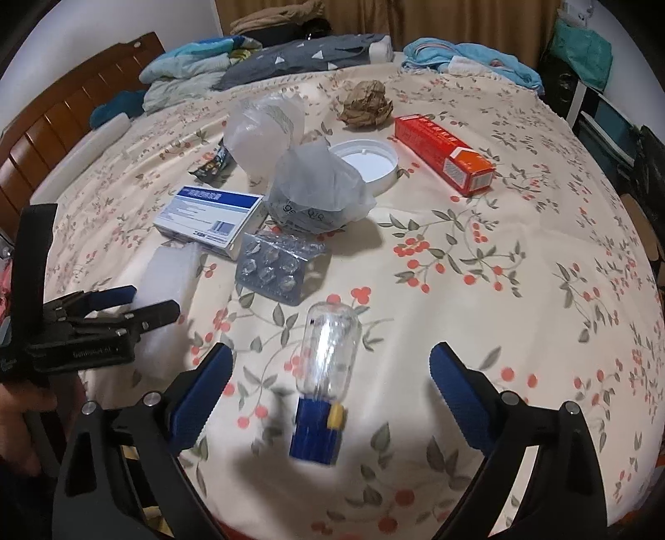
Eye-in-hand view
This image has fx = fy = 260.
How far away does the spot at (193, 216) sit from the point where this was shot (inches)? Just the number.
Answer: 9.2
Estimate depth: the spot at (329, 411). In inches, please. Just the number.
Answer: 5.2
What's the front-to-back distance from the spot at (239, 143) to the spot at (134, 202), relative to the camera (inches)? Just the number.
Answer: 4.0
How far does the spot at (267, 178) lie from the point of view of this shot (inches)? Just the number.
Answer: 11.3
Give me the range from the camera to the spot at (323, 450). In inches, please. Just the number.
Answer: 4.7
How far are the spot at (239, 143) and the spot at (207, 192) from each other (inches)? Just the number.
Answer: 2.6
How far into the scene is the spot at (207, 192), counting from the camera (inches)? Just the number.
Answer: 9.9
